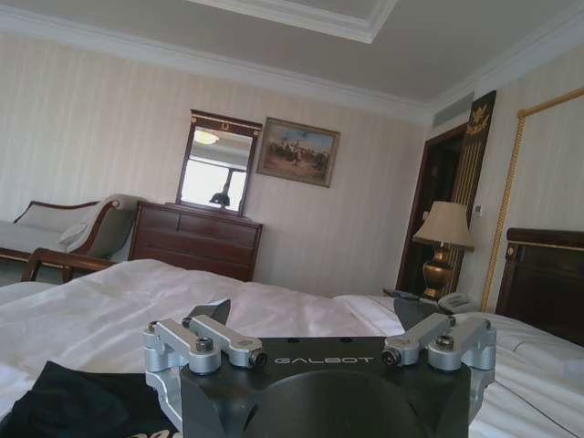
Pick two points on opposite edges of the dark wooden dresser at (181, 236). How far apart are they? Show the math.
Actual size ~ 107.9 cm
Edge pixels: (135, 228), (256, 251)
Size in the image = sqrt((256 - 135)**2 + (251 - 228)**2) = 123 px
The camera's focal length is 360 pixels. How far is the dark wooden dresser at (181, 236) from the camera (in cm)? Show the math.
Depth = focal length * actual size / size in the image = 360 * 107.9 / 123 = 315.8 cm
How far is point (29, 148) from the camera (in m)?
3.450
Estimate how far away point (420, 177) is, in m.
3.666
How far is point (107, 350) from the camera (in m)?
0.762
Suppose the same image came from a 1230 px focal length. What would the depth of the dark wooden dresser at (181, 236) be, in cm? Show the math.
Depth = focal length * actual size / size in the image = 1230 * 107.9 / 123 = 1079.0 cm
